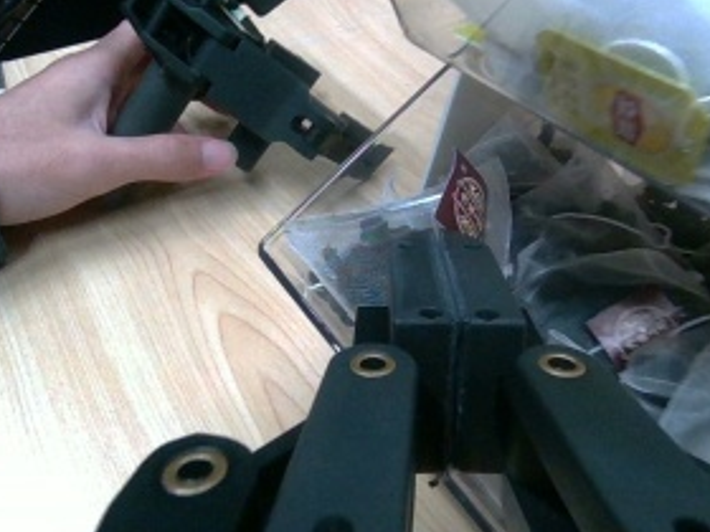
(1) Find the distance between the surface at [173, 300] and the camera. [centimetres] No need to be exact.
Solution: 25 centimetres.
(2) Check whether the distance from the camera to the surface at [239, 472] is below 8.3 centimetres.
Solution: Yes.
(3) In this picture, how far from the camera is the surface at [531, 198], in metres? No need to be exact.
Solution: 0.16 metres.
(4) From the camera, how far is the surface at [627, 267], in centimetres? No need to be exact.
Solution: 14 centimetres.
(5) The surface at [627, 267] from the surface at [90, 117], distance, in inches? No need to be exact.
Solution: 9 inches.
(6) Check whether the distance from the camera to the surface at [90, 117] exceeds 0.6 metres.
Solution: No.
